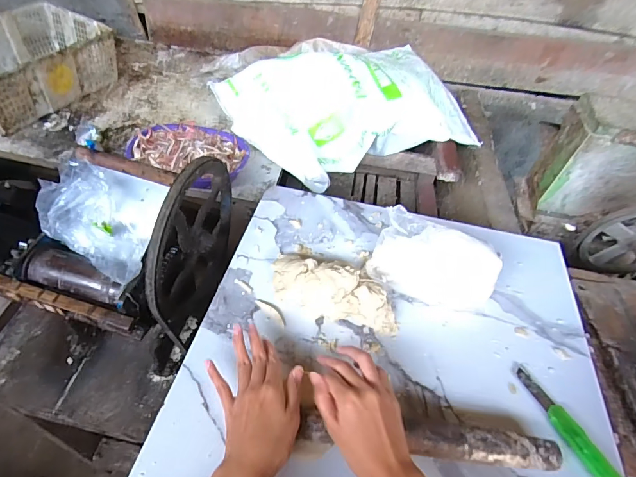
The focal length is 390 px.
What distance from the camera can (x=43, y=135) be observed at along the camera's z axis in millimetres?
1028

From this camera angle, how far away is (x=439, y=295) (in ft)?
1.822

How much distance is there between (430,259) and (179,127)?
78.3 centimetres

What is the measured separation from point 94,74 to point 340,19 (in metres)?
0.873

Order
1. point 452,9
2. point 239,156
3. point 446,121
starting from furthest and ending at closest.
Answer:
point 452,9
point 446,121
point 239,156

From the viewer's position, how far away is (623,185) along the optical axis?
91.2cm

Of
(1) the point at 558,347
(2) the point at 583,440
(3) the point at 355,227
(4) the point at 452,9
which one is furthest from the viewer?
(4) the point at 452,9

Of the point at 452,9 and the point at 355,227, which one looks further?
the point at 452,9

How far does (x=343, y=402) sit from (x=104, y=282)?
357 mm

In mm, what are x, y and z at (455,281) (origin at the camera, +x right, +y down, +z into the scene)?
(187, 59, 551)

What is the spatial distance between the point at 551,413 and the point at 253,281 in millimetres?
393

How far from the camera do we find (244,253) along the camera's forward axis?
58.4 centimetres

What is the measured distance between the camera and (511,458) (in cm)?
40.4

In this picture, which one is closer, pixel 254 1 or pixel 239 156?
pixel 239 156

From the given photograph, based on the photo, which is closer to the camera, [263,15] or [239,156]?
[239,156]

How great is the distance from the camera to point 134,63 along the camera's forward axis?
1.339 meters

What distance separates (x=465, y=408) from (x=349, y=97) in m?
0.802

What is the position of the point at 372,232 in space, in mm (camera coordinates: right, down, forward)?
(87, -10, 641)

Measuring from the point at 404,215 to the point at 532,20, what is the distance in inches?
50.02

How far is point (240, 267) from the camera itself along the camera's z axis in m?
0.566

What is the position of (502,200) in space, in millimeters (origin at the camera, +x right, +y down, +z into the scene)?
(487, -102, 1078)

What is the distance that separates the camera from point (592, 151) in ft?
2.797

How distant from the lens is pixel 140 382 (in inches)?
25.54
